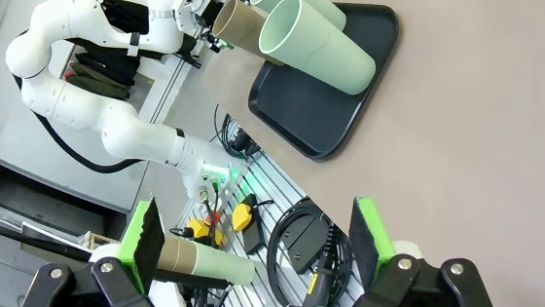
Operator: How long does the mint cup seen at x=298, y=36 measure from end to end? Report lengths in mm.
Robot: 170 millimetres.
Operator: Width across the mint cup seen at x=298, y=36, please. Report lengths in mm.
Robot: 73 millimetres.
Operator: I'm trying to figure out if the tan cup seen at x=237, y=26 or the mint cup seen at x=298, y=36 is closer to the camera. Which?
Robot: The mint cup.
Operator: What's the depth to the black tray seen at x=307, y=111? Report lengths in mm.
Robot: 598 millimetres.
